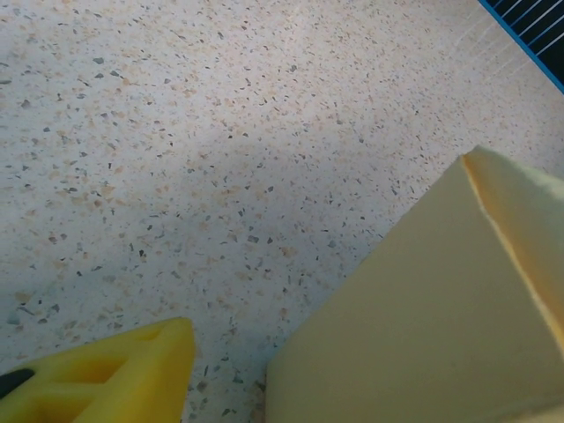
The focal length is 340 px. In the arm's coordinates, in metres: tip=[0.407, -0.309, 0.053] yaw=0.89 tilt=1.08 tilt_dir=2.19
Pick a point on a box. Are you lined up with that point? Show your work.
Box: pixel (423, 325)
Where the gripper would land if lowered vertically: (239, 356)
Error right in the image ≈ 0.007 m
Error up in the image ≈ -0.005 m, after correcting for the viewing angle (in raw pixels, the point is above the landing spot)
Image right, in the arm's axes = (cos(yaw), sin(yaw)) = (cos(0.89), sin(0.89)) = (0.629, 0.777)
Image up, in the arm's axes = (-sin(yaw), cos(yaw)) = (-0.777, 0.629)
Move = error right * image right + error up * image up = 0.007 * (0.629, 0.777) + (-0.005) * (-0.777, 0.629) = (0.008, 0.002) m
New position = tip + move = (0.407, -0.309) + (0.008, 0.002) = (0.415, -0.307) m
Distance to move = sqrt(0.008^2 + 0.002^2) = 0.008 m
Lined up (within 0.02 m)? 0.008 < 0.02, so yes
